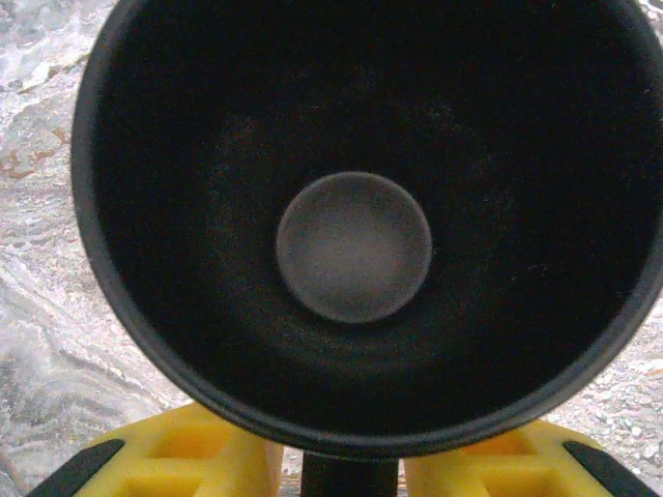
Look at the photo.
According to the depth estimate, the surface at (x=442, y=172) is 12 cm from the camera.
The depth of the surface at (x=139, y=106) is 7 cm.
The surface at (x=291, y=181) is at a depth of 13 cm.
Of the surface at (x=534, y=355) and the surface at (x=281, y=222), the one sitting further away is the surface at (x=281, y=222).
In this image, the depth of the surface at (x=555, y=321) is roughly 6 cm.
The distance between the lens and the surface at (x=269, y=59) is 9 cm.
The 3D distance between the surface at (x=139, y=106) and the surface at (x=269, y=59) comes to 3 cm.
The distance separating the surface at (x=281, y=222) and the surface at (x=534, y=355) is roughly 9 cm.
